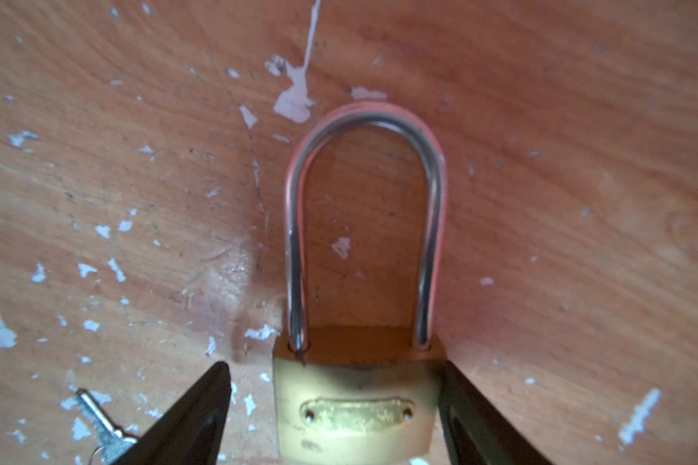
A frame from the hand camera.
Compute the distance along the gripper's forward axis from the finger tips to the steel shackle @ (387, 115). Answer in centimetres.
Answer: 1.7
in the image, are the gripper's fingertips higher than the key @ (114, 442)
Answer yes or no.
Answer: yes
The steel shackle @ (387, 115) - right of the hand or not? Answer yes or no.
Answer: yes
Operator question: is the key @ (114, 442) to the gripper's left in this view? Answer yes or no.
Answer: yes
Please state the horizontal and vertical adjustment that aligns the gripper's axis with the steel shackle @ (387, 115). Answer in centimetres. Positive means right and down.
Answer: (1.7, -8.0)
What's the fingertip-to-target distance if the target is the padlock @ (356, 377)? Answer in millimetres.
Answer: 16
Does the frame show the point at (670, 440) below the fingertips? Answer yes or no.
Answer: yes
